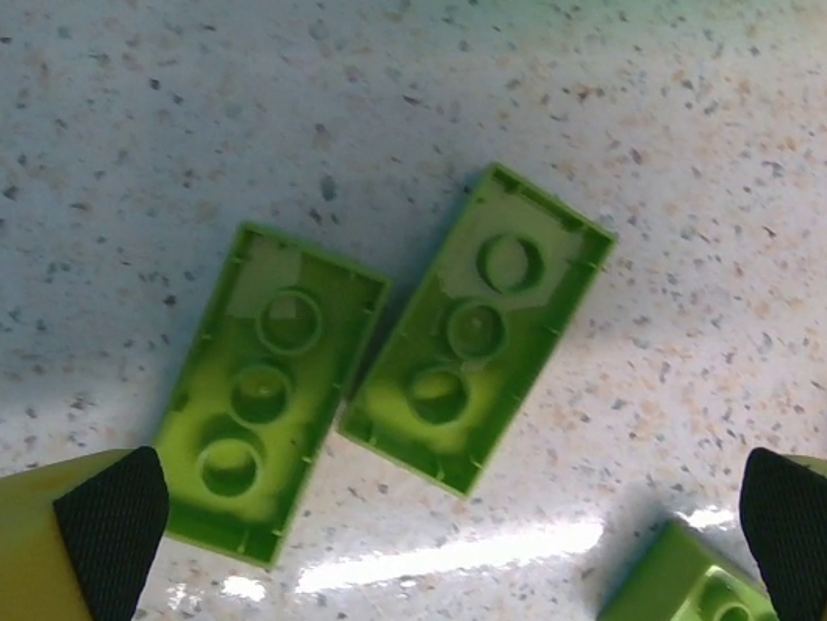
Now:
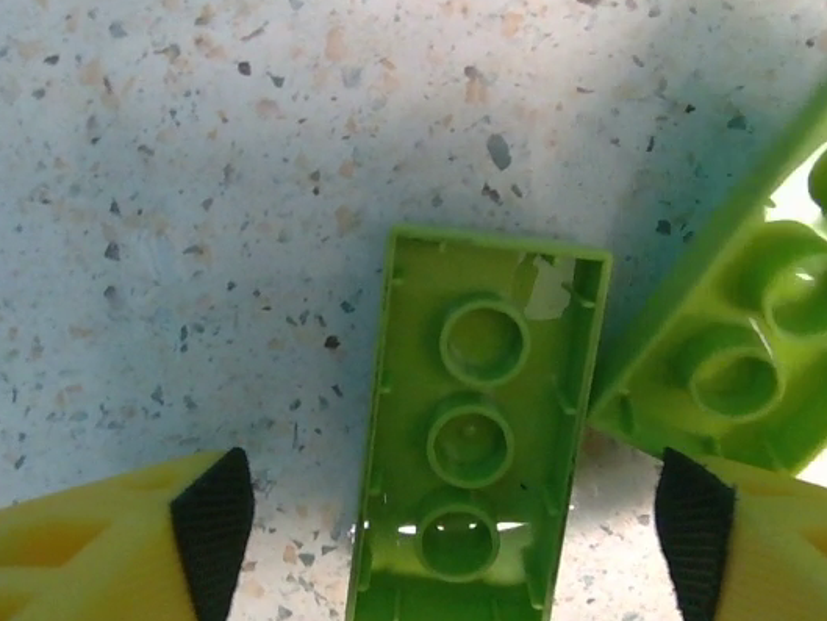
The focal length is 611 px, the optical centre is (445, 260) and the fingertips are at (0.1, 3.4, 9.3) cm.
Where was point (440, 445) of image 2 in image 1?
[237, 390]
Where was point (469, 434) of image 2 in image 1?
[261, 388]
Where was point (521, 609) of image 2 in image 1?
[264, 533]
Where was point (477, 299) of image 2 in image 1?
[291, 288]
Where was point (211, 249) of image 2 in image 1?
[93, 209]
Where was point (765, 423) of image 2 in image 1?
[468, 425]
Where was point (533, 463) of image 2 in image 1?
[303, 423]
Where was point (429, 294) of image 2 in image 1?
[257, 276]
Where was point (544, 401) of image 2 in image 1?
[322, 375]
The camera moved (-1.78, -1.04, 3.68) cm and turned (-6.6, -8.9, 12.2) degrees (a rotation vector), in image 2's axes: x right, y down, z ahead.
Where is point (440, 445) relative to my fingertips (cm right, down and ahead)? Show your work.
In image 1: (237, 390)
Lens distortion: small
Corrected for the turn = (237, 390) rotated by (6.6, 8.9, -12.2) degrees = (364, 344)
Parallax in y = 344 - 445 = -101 px
Pixels from centre = 344 - 260 = 84 px
Depth = (focal length * move down - pixels from centre * move ahead) / parallax = (611 * (-1.04) - 84 * 3.68) / (-101) = (-635.44 - 309.12) / (-101) = -944.56 / (-101) = 9.4 cm
Right of the camera = (x - centre x) * depth / focal length = (440 - 445) * 9.4 / 611 = -0.1 cm
Down from the camera = (y - centre y) * depth / focal length = (445 - 260) * 9.4 / 611 = 2.8 cm
Offset = (right, down, depth) - fingertips = (-0.1, 2.8, 9.4) - (0.1, 3.4, 9.3) = (-0.2, -0.6, 0.1) cm
Between the fingers? yes
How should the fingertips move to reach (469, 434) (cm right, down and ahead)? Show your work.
In image 1: (261, 388)
Lens distortion: small
Corrected for the turn = (261, 388) rotated by (6.6, 8.9, -12.2) degrees = (385, 338)
Parallax in y = 338 - 434 = -96 px
Pixels from centre = 338 - 260 = 78 px
Depth = (focal length * move down - pixels from centre * move ahead) / parallax = (611 * (-1.04) - 78 * 3.68) / (-96) = (-635.44 - 287.04) / (-96) = -922.48 / (-96) = 9.6 cm
Right of the camera = (x - centre x) * depth / focal length = (469 - 445) * 9.6 / 611 = 0.4 cm
Down from the camera = (y - centre y) * depth / focal length = (434 - 260) * 9.6 / 611 = 2.7 cm
Offset = (right, down, depth) - fingertips = (0.4, 2.7, 9.6) - (0.1, 3.4, 9.3) = (0.3, -0.7, 0.3) cm
Between the fingers? maybe
